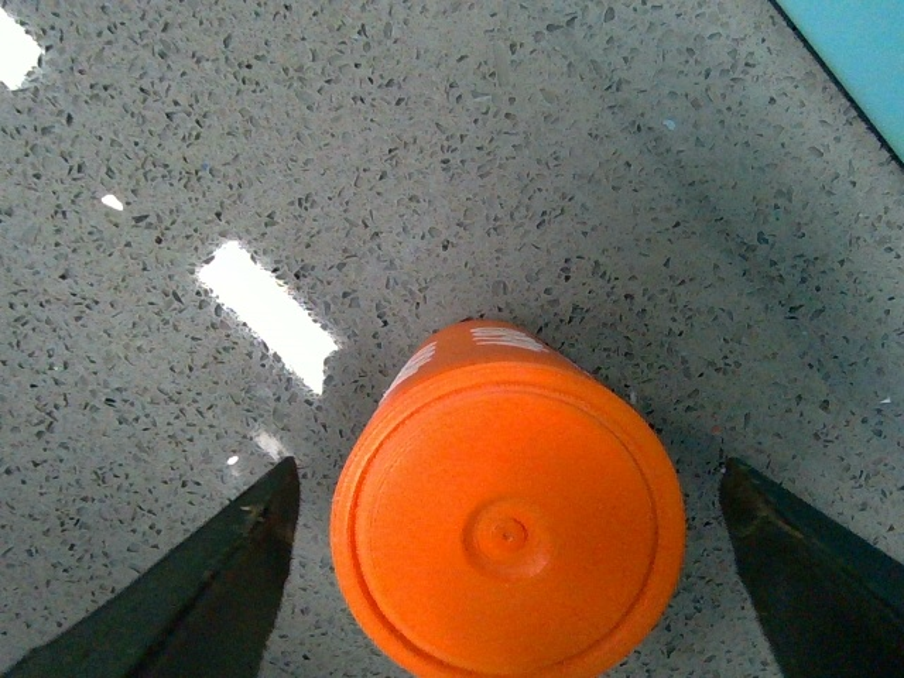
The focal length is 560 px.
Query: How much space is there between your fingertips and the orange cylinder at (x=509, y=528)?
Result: Roughly 2.9 cm.
